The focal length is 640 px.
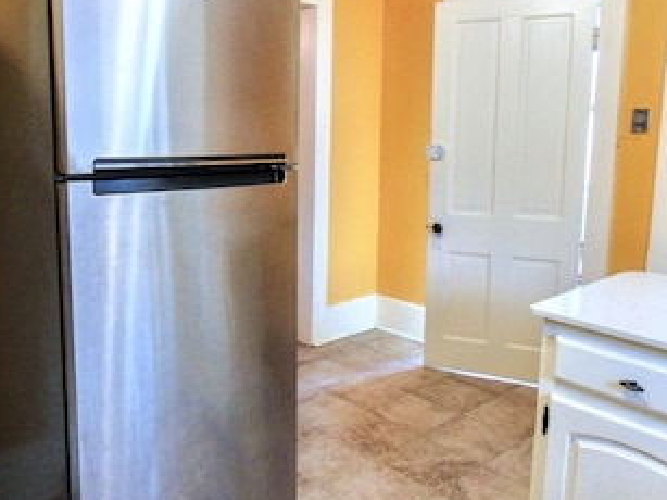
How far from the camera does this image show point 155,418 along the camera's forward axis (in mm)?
1663

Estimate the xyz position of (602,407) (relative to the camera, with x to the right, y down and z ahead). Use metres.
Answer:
(0.64, 0.37, 1.61)

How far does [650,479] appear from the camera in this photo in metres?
1.53

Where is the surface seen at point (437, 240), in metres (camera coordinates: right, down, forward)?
(0.57, -0.06, 3.63)

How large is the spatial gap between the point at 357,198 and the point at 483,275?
95cm

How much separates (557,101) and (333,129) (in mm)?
1246

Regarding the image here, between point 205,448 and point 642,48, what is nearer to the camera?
point 205,448

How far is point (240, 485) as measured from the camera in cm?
190

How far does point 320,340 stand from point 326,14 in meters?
1.94

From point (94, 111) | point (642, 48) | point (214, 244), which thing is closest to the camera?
point (94, 111)

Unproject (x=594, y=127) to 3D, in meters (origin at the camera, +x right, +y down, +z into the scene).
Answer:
(1.24, -0.60, 3.18)

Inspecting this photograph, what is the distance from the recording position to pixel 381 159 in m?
4.12

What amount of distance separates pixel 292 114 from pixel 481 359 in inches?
86.3

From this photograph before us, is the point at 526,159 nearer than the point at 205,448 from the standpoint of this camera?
No

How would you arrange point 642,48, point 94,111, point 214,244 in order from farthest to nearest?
point 642,48
point 214,244
point 94,111

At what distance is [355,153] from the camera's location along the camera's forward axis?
3.98 meters

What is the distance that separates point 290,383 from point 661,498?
3.28 feet

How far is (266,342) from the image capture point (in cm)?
190

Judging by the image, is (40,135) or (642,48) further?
(642,48)

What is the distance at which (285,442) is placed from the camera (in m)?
2.02

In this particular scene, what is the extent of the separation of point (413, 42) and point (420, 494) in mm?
2550

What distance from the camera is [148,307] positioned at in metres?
1.60

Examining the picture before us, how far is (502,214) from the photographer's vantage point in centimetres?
343
